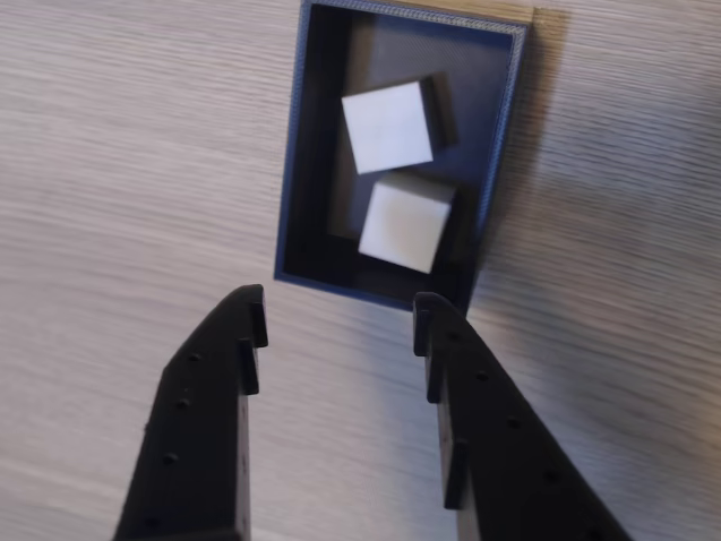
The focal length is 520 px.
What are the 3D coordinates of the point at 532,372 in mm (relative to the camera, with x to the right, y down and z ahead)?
(69, 41, 195)

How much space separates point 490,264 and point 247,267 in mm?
95

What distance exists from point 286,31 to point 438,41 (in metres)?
0.05

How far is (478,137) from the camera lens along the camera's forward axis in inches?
6.49

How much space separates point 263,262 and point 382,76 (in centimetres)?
8.5

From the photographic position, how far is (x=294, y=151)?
0.15 meters

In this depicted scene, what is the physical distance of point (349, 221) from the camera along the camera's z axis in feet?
0.61

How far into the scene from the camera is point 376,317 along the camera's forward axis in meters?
0.19

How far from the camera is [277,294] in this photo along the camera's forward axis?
7.85 inches

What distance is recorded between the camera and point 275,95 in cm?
17.3

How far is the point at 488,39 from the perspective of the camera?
0.497 ft

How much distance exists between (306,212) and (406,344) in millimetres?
63

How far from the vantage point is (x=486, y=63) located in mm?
155

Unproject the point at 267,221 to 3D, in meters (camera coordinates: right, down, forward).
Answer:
(-0.035, -0.019, 0.195)
